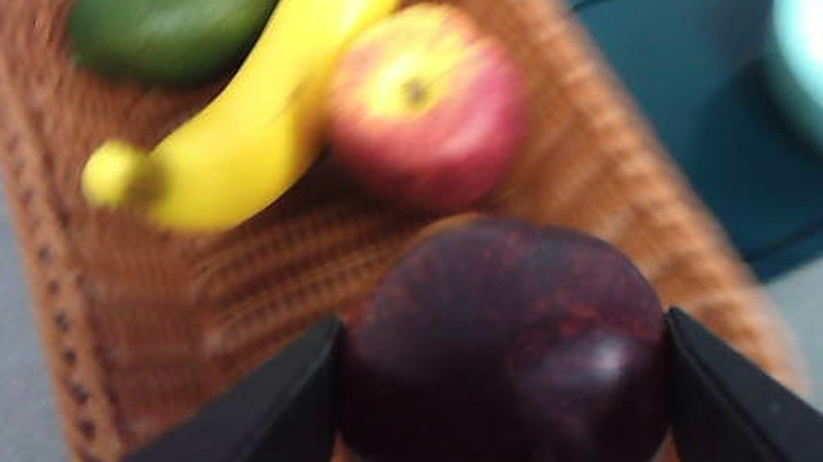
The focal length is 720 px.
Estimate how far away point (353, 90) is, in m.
0.248
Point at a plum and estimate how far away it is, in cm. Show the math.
Location: (508, 378)
Opposite edges: (341, 380), (663, 380)
Span in the image = 663 − 341 = 322 px
Physical span ≈ 4.9 cm
Distance = focal length × physical span ÷ span in the image = 720 × 4.9 ÷ 322 = 11.0 cm
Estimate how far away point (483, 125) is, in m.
0.244
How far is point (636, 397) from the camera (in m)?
0.105
